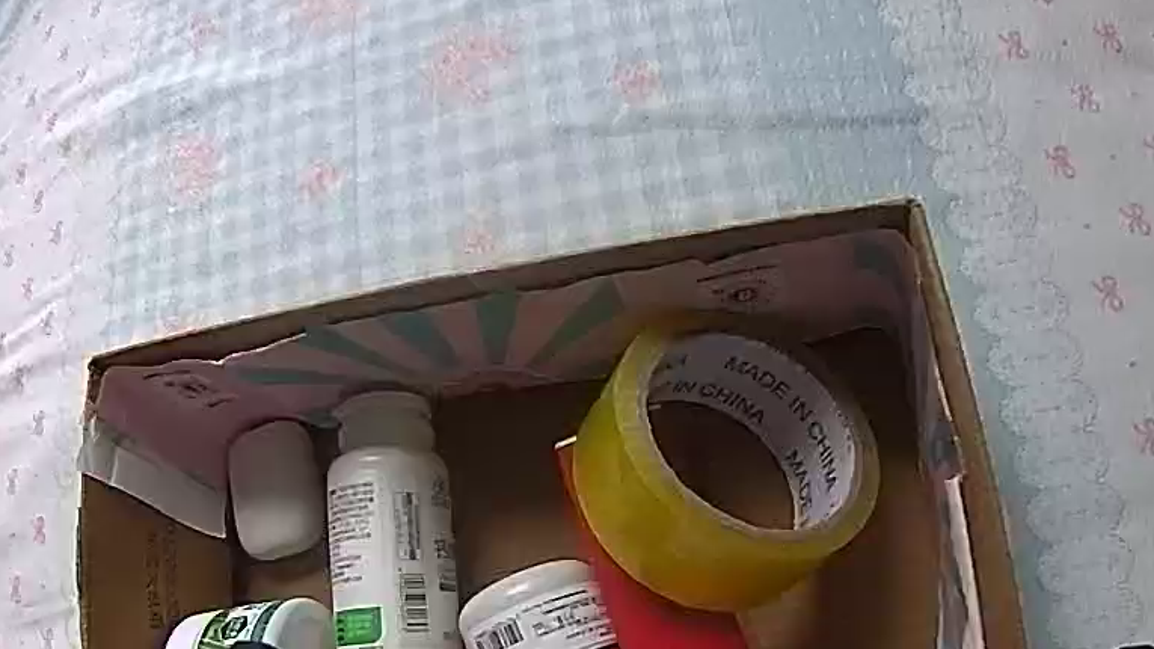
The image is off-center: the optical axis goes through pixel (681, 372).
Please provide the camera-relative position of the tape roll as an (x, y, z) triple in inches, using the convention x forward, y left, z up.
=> (10.8, 0.0, -1.8)
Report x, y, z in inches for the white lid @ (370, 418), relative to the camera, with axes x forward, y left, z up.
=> (13.6, 4.8, -0.4)
